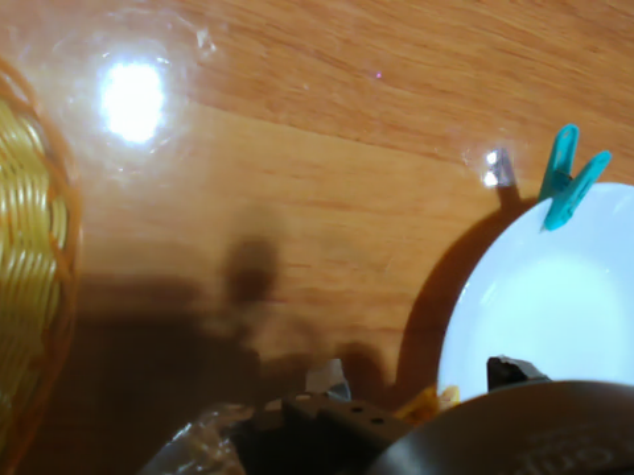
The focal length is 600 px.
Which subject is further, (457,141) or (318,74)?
(457,141)

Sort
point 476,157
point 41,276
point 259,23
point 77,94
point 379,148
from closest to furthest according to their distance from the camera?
point 41,276, point 77,94, point 259,23, point 379,148, point 476,157

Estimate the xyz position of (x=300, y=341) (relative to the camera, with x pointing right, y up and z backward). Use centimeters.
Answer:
(-0.8, -5.1, -29.4)

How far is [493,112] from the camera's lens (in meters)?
0.328

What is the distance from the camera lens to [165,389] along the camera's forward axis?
0.270m

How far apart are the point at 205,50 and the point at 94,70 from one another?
0.048 metres

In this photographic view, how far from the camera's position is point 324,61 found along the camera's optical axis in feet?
0.948

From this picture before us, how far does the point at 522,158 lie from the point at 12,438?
0.282 m

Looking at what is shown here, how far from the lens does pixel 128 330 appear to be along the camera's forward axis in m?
0.263

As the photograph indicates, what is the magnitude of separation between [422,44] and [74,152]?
0.177 meters

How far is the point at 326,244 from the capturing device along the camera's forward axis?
296mm

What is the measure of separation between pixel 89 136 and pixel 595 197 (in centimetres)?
25.0

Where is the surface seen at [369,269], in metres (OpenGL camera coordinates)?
(0.027, -0.017, -0.306)

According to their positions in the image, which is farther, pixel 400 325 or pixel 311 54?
pixel 400 325

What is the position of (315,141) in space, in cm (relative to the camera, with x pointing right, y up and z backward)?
(-0.1, 4.6, -29.0)

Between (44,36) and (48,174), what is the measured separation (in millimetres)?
64

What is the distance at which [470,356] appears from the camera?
0.316 m

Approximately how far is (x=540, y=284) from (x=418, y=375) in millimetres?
89

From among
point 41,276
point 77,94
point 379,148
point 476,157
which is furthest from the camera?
point 476,157

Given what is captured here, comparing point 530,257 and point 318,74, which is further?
point 530,257

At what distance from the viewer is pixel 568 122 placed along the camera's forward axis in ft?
1.141

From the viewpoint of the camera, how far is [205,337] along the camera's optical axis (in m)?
0.276

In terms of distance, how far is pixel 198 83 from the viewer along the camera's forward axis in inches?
10.53
